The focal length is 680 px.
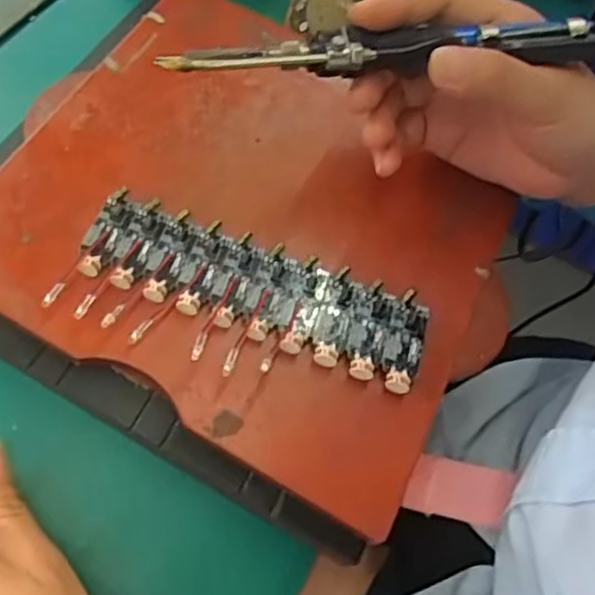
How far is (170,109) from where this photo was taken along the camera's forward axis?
1.132 ft

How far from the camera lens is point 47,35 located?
40.3 cm

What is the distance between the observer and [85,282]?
0.294 meters

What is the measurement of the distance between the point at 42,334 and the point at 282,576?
144 mm

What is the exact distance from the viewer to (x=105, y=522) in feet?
0.955

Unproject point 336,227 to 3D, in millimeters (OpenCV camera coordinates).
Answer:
(18, -35, 333)

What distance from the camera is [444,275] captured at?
0.335 meters

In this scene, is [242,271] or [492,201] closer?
[242,271]

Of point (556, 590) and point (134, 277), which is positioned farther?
point (134, 277)

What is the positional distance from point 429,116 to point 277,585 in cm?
22.7

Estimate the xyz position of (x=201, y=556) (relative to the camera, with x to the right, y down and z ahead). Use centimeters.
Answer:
(-4.2, 10.7, 29.7)

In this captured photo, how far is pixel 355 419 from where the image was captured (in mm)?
294

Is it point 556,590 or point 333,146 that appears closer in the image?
point 556,590

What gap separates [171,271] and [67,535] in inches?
4.64

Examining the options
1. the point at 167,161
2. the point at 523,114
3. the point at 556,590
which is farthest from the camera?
the point at 167,161

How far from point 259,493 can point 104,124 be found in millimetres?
194

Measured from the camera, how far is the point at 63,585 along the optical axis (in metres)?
0.254

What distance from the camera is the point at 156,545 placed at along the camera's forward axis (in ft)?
0.965

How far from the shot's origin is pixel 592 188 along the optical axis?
341 millimetres

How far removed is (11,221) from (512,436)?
0.312 meters

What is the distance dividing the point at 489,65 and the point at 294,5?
0.215 metres

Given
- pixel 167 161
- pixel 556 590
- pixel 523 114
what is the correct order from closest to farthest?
pixel 556 590 < pixel 523 114 < pixel 167 161

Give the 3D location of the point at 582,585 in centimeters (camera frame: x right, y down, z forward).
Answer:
(9.2, 9.3, 24.9)
